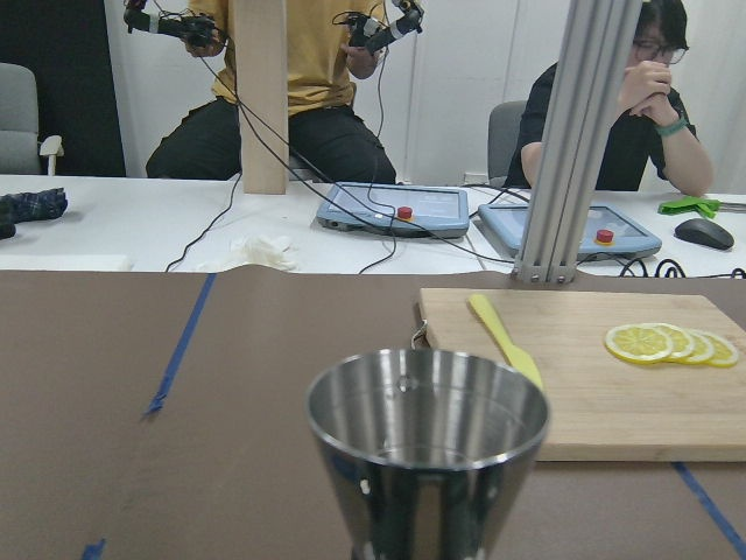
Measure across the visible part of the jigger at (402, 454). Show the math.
Actual size ≈ 4.0 cm
Opposite edges: (321, 454), (535, 454)
Apparent size = 535 - 321 = 214 px
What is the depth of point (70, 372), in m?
0.47
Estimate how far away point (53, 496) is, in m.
0.35
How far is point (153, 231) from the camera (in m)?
1.00
